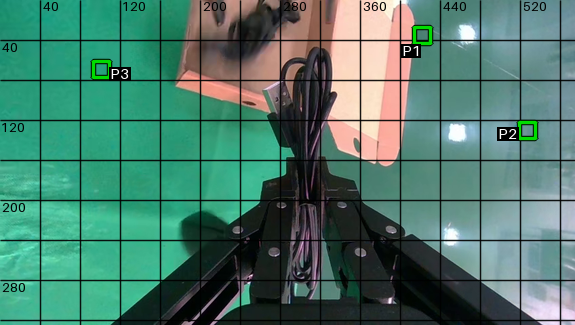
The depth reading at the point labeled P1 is 573 mm.
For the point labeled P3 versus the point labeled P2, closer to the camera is the point labeled P3.
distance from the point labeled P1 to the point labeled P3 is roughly 550 mm
